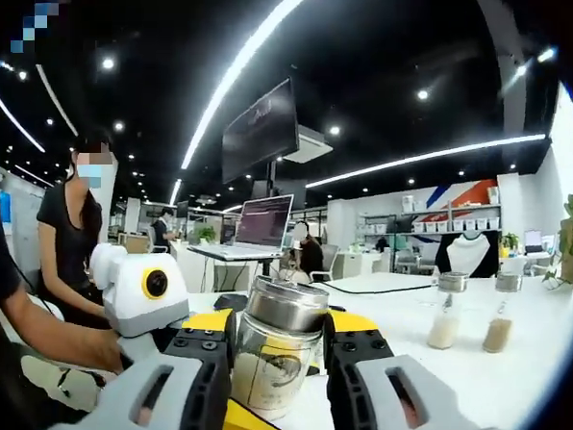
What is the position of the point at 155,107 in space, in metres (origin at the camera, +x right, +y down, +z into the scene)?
(-2.292, -1.936, 2.671)

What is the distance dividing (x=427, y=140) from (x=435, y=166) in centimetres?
124.8

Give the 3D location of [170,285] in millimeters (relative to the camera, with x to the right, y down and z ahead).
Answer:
(-95, 58, 141)

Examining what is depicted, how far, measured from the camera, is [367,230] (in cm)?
544.5

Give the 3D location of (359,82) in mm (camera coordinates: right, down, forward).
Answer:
(1024, -1854, 2267)

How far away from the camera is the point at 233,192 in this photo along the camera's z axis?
19.257 feet

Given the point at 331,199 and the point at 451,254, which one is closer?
the point at 451,254

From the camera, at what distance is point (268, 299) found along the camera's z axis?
90 mm

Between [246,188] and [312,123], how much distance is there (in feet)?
9.470

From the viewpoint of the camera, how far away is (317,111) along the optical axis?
10.022ft

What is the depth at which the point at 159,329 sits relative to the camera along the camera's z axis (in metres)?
0.128

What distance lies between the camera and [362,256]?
3.274 metres

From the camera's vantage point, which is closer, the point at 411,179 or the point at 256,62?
the point at 256,62

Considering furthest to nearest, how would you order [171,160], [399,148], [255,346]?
[171,160] > [399,148] > [255,346]

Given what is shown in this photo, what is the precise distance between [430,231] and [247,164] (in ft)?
15.984

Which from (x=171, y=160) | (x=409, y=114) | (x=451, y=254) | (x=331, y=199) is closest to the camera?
(x=451, y=254)

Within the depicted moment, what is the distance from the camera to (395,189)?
16.750ft

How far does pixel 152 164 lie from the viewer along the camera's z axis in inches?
188.39

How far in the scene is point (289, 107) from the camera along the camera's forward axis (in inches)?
27.95

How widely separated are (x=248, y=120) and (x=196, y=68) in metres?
2.128

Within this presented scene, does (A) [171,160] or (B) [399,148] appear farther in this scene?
(A) [171,160]

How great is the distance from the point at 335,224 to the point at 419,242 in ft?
8.106

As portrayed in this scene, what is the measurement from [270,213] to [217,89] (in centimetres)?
192.4
